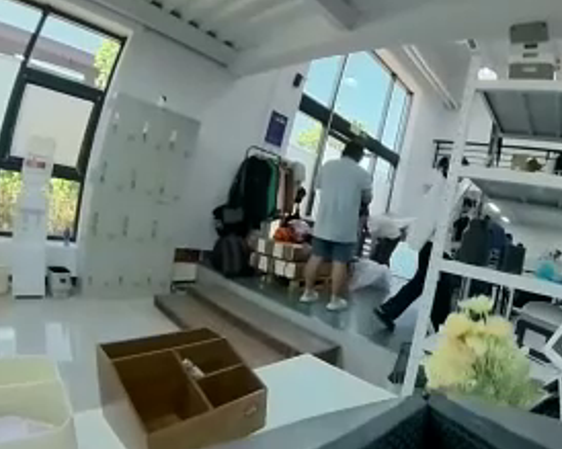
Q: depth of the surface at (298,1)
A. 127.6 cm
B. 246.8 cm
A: B
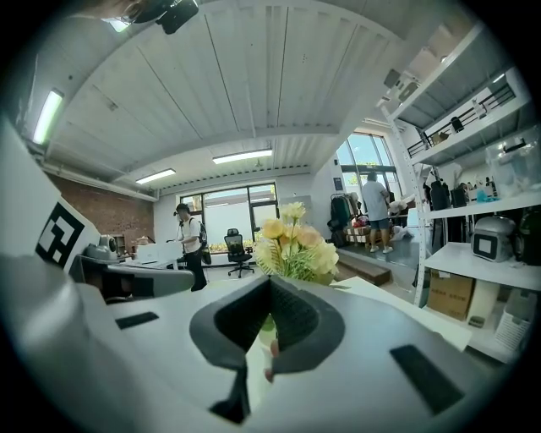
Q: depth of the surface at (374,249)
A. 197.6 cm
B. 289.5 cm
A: A
